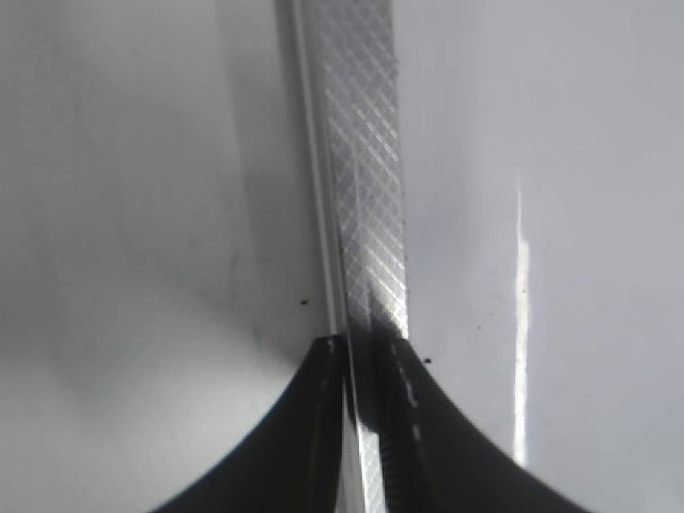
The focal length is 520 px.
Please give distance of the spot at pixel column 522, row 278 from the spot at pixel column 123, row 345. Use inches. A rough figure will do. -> Just about 4 inches.
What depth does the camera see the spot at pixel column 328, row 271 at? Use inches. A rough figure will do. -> It's roughly 5 inches from the lens.
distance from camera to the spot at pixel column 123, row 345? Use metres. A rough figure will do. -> 0.11 metres.
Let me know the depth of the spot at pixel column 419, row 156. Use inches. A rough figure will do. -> Estimated at 4 inches.
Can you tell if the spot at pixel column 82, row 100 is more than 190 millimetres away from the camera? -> No.
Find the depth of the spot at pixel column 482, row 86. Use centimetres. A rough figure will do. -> Close to 11 centimetres.
